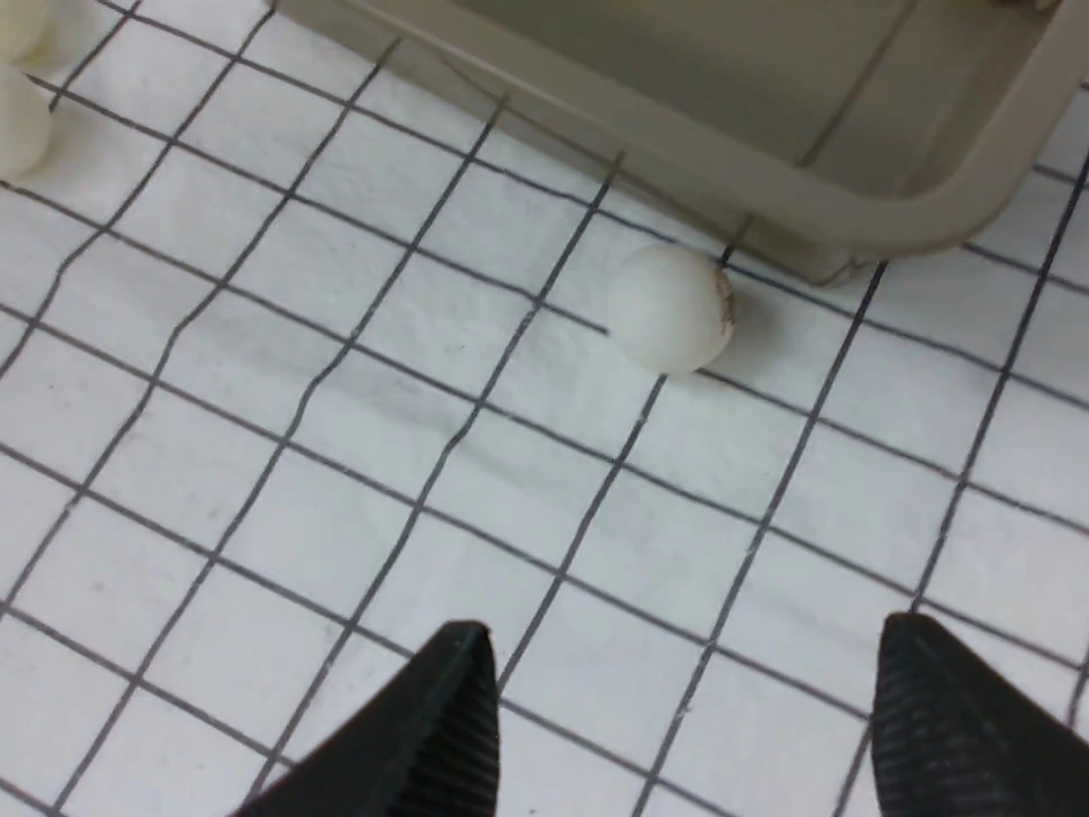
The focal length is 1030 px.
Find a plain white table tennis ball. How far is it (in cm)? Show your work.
Pixel: (669, 298)
Opposite edges: (669, 245), (669, 373)
Apparent size = 373 − 245 = 128 px
Physical size ≈ 3.8 cm
Distance = focal length × physical size ÷ apparent size = 1030 × 3.8 ÷ 128 = 30.6 cm
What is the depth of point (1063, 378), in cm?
32.2
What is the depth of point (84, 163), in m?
0.349
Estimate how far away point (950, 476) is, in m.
0.311
